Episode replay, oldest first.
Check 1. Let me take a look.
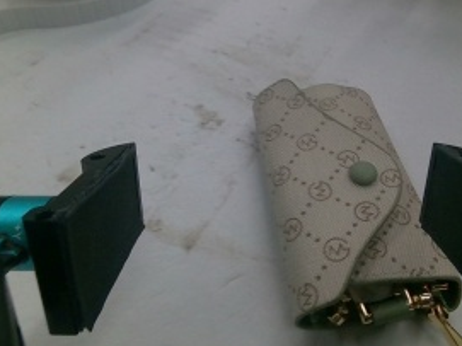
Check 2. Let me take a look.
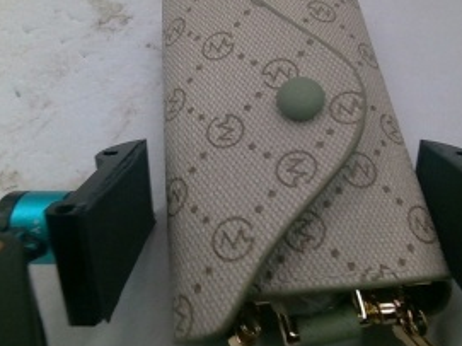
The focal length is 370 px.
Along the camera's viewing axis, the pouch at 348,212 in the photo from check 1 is 5.2 in out.
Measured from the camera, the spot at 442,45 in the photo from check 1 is 10.1 in away.
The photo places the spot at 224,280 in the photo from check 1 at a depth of 5.8 in.
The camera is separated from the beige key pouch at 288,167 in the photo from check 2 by 3.0 in.
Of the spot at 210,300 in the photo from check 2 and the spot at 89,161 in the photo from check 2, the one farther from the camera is the spot at 89,161 in the photo from check 2.
